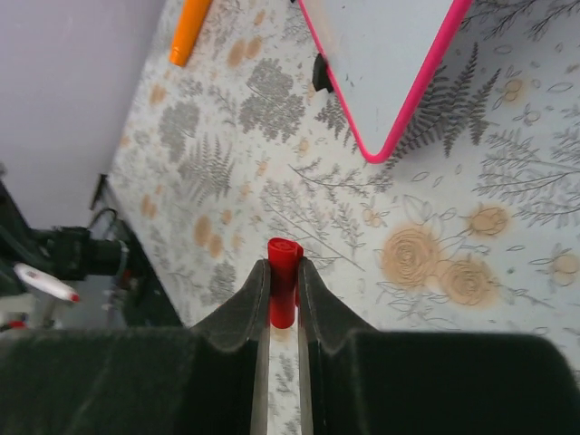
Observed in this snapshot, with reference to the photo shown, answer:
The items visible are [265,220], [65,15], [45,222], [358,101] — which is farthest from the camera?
[45,222]

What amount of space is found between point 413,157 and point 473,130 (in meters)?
0.04

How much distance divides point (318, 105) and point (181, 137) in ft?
0.95

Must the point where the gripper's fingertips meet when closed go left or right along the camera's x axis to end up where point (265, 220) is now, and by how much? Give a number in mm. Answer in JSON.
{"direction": "left", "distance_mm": 24}

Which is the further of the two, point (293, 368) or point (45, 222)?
point (45, 222)

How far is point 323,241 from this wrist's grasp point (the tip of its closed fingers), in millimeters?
159

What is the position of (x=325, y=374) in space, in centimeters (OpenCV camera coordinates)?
(0.5, 2.1, 4.9)

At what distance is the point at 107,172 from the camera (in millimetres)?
839

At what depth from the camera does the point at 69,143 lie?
0.76m

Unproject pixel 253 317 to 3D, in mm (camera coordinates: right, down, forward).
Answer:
(-9, 23, 86)

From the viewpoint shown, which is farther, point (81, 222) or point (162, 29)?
point (81, 222)

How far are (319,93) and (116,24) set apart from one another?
60.2 centimetres

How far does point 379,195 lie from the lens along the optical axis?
0.27 meters

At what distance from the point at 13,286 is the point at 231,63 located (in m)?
0.37

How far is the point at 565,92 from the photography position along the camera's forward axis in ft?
0.64

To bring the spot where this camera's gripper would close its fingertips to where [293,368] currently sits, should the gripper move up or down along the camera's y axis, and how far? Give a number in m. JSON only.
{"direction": "down", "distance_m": 0.108}

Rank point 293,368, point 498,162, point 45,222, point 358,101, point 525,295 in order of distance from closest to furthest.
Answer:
1. point 525,295
2. point 498,162
3. point 358,101
4. point 293,368
5. point 45,222

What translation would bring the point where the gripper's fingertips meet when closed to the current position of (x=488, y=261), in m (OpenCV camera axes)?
(0.119, 0.004, 0.060)

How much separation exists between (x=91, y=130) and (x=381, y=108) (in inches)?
29.86

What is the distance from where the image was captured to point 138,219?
629 mm

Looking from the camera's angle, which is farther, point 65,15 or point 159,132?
point 65,15

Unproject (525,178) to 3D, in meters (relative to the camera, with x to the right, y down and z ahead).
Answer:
(0.134, -0.025, 0.202)

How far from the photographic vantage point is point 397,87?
0.20m

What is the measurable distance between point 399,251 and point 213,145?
310mm

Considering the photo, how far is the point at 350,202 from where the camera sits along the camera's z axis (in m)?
0.29

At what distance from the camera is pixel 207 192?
46.6 cm

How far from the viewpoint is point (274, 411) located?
1.036ft
